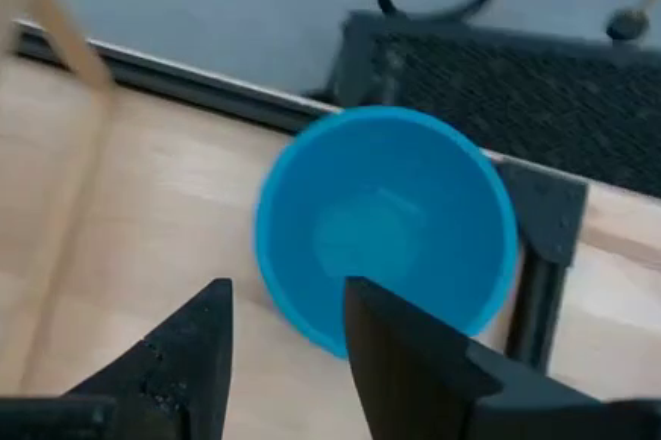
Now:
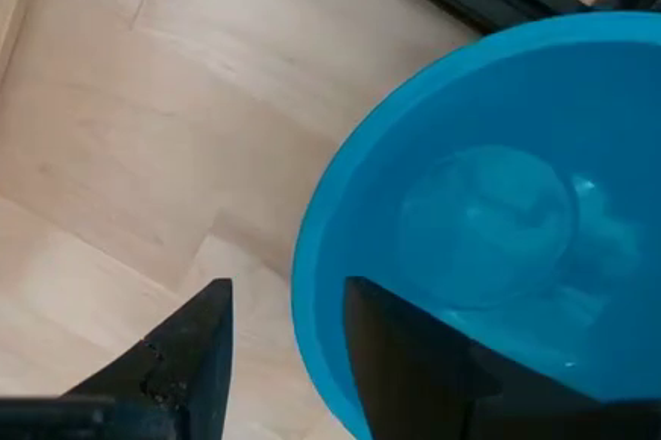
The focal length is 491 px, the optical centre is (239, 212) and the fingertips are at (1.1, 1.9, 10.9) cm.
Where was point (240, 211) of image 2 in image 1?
[224, 271]
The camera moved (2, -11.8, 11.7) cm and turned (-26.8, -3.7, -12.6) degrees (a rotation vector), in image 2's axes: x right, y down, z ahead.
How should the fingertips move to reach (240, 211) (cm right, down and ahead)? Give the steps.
Same point in image 1: (224, 271)
Lens distortion: small
With the camera's turn undone = (224, 271) rotated by (26.8, 3.7, 12.6) degrees = (269, 34)
Shift in y = 34 - 211 = -177 px
Pixels from centre = 34 - 212 = -178 px
Depth = (focal length × move down - pixels from centre × move ahead) / shift = (491 × (-11.8) - (-178) × 11.7) / (-177) = (-5793.8 - (-2082.6)) / (-177) = -3711.2 / (-177) = 21.0 cm
Right of the camera = (x - centre x) × depth / focal length = (240 - 239) × 21.0 / 491 = 0.0 cm
Down from the camera = (y - centre y) × depth / focal length = (211 - 212) × 21.0 / 491 = 0.0 cm
From the fingertips = (right, down, depth) - fingertips = (0.0, 0.0, 21.0) - (1.1, 1.9, 10.9) = (-1.1, -1.9, 10.1) cm
Between the fingers? no
